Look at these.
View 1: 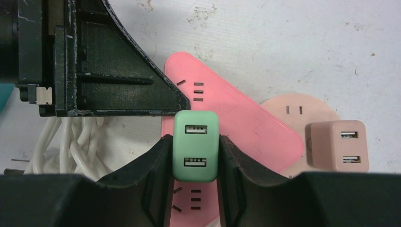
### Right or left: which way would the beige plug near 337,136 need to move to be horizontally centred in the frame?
left

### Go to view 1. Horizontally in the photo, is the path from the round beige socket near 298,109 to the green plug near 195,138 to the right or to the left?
left

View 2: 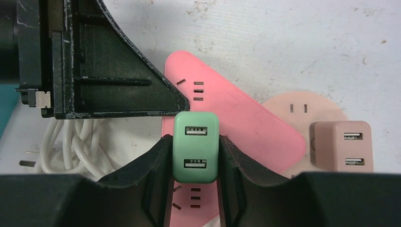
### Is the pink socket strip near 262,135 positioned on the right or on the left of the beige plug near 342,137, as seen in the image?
left

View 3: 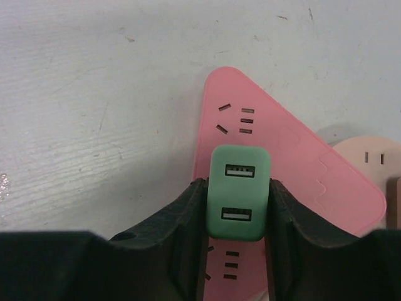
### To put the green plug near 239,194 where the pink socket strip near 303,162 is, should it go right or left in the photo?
right

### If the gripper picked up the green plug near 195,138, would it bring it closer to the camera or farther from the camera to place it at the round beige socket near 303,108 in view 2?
farther

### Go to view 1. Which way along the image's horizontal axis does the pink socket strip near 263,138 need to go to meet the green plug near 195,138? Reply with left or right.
left

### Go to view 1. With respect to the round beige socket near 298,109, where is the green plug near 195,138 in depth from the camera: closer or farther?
closer

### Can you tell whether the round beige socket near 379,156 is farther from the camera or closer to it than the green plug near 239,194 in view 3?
farther

